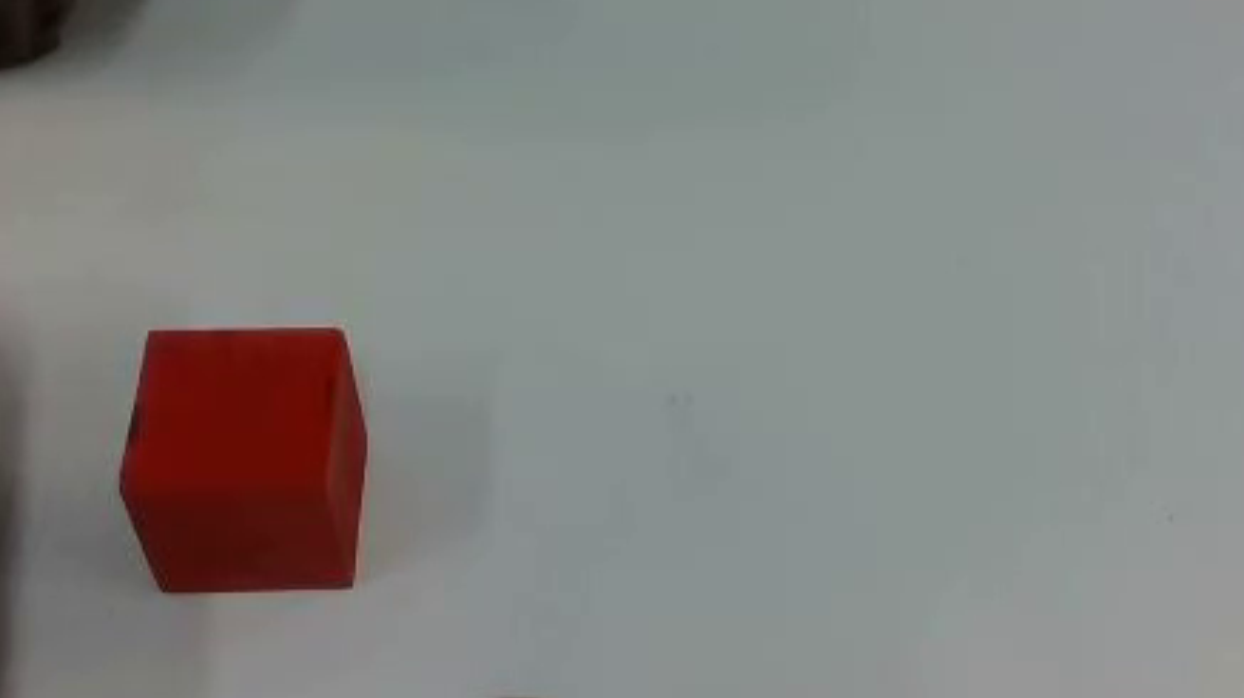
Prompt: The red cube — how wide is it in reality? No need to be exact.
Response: 0.06 m

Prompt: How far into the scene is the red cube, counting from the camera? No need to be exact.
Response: 0.41 m

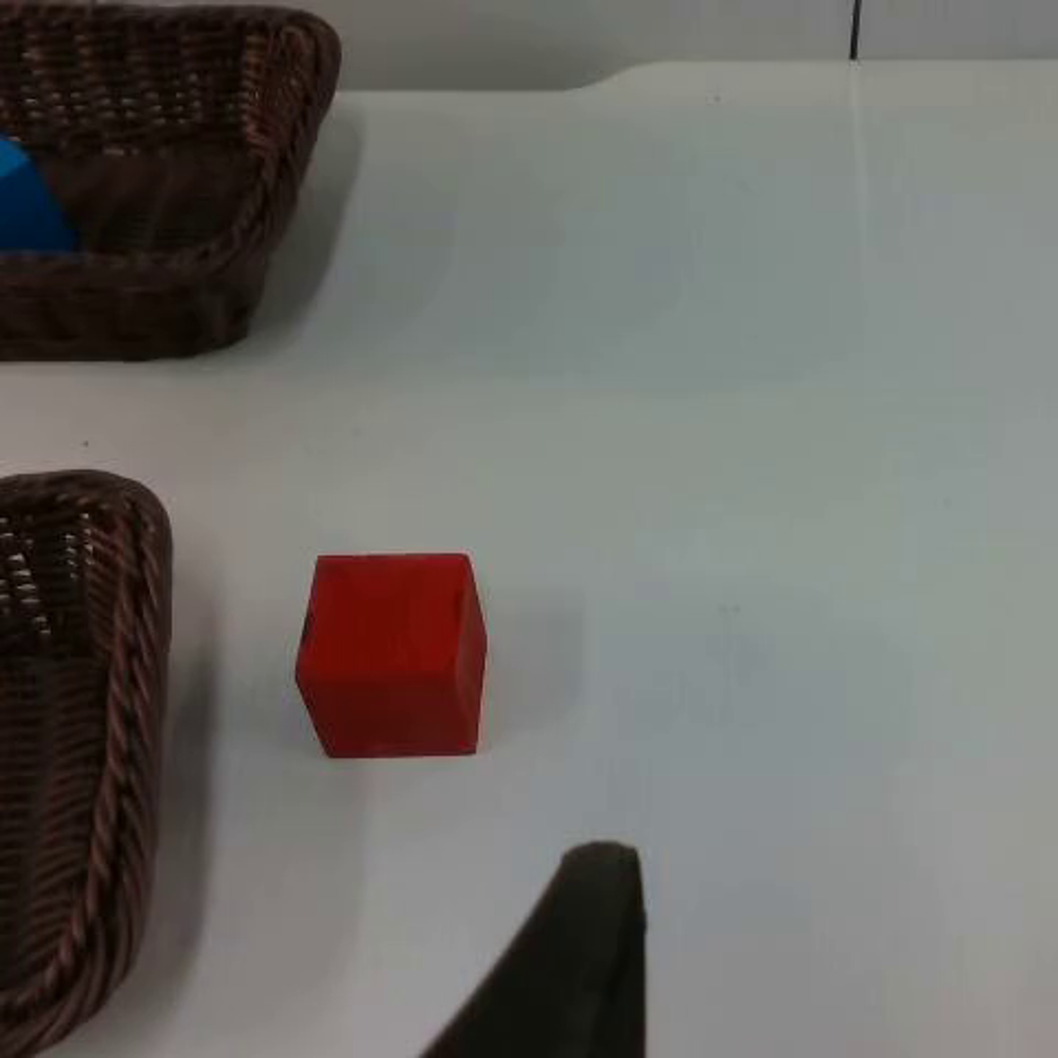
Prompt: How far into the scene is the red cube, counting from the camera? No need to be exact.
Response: 0.40 m

